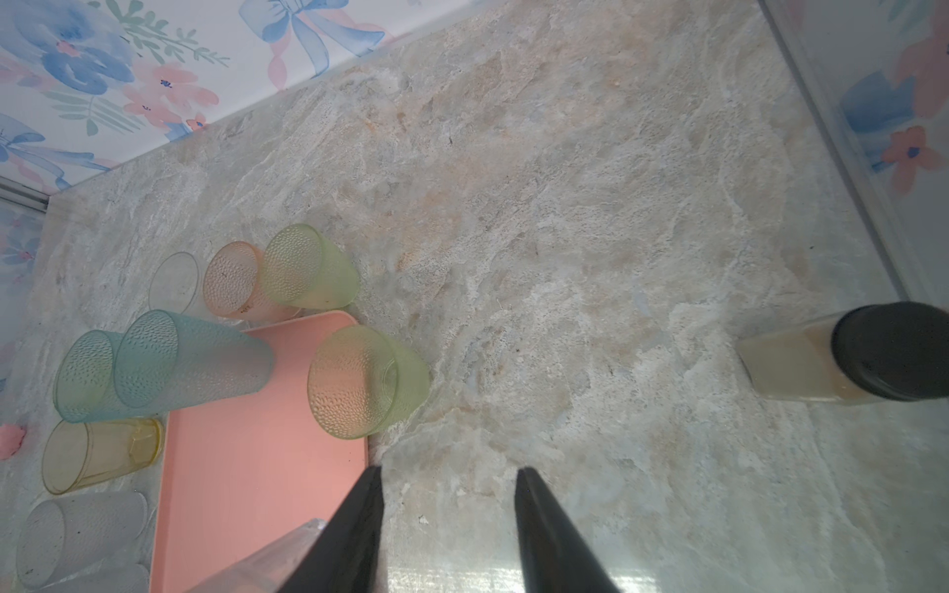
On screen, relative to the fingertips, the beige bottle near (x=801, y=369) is higher.
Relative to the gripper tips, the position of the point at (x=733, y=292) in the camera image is higher.
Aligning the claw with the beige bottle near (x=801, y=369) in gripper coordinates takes 0.206 m right and 0.035 m down.
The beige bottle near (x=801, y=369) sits 0.192 m from the camera.
